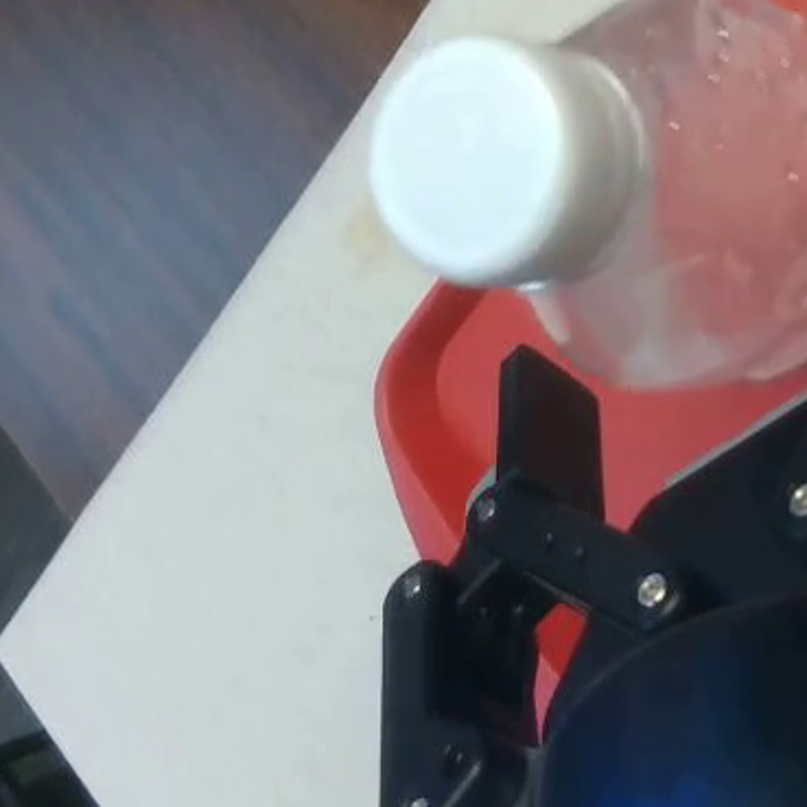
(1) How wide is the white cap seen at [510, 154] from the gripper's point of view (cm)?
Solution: Just about 3.5 centimetres.
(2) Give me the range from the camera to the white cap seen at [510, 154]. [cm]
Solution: The depth is 16.5 centimetres.
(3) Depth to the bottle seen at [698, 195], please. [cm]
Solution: About 19.0 centimetres.
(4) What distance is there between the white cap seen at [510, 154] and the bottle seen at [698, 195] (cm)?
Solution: roughly 3.6 centimetres
